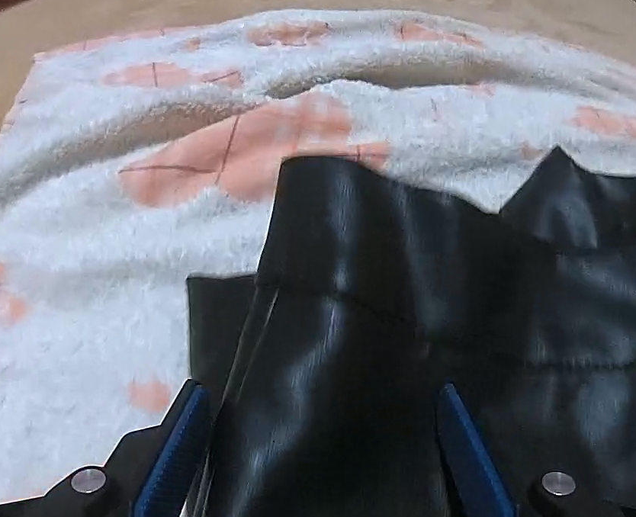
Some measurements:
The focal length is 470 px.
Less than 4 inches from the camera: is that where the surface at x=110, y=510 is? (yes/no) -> yes
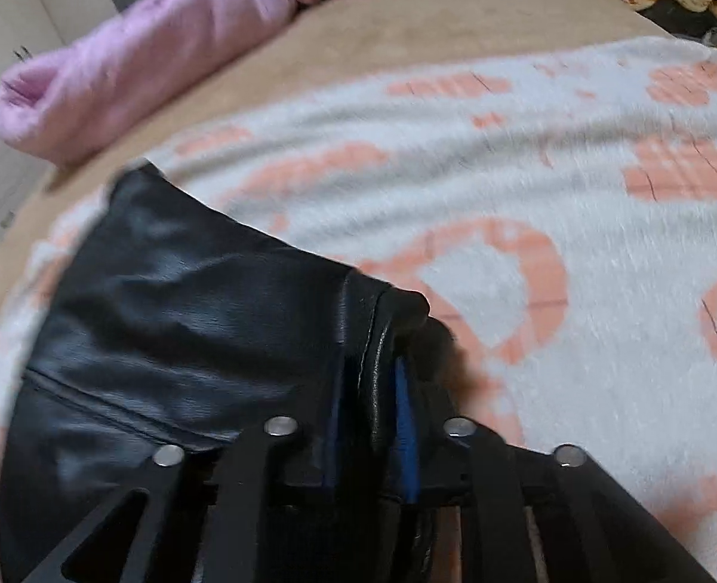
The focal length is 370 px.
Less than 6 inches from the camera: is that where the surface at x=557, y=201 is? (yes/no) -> no
